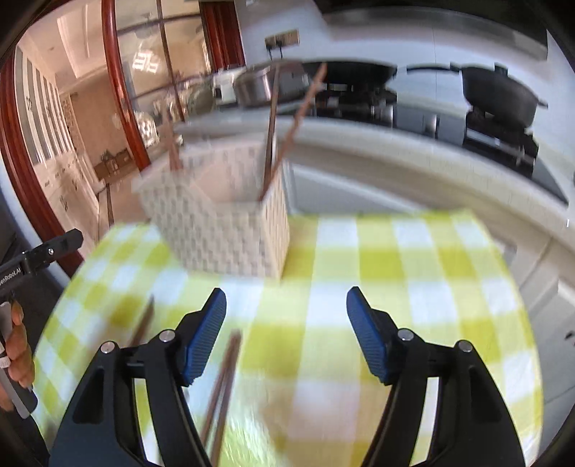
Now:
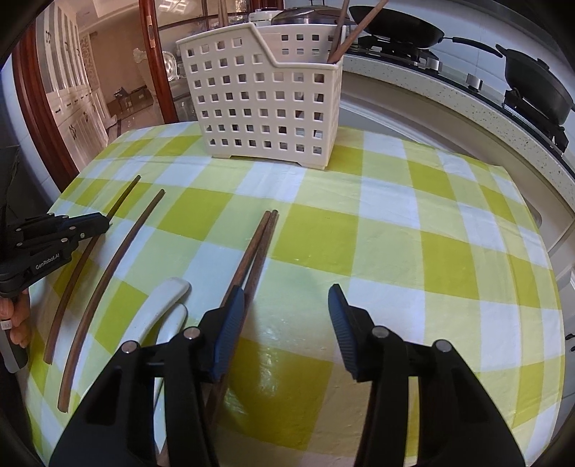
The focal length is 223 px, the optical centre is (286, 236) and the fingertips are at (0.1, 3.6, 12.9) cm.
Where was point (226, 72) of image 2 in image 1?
[179, 211]
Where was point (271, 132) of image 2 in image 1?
[227, 257]
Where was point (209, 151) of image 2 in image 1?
[185, 266]
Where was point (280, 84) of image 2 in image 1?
[222, 224]
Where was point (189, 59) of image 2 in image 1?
[147, 198]
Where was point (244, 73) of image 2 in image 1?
[194, 213]
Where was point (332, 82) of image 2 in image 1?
[264, 217]
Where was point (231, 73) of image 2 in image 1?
[183, 213]
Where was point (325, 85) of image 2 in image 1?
[258, 220]
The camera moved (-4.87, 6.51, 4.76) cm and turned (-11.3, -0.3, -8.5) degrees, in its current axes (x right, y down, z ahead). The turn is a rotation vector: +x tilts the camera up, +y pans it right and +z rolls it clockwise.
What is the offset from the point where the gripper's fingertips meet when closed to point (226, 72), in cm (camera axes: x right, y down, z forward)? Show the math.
In image 1: (179, 211)
Lens distortion: too large to triangulate
Estimated depth ~ 15.2 cm
Right of the camera ~ -5.4 cm
Down from the camera ~ -14.6 cm
From the fingertips = (right, down, depth) - fingertips = (-5.4, -14.6, 15.2) - (0.1, 3.6, 12.9) = (-5.5, -18.2, 2.3) cm
Between the fingers? no
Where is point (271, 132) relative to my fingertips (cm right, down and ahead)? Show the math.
In image 1: (227, 257)
Lens distortion: too large to triangulate
Estimated depth ~ 19.5 cm
Right of the camera ~ -1.4 cm
Down from the camera ~ -9.9 cm
From the fingertips = (right, down, depth) - fingertips = (-1.4, -9.9, 19.5) - (0.1, 3.6, 12.9) = (-1.5, -13.5, 6.6) cm
Between the fingers? no
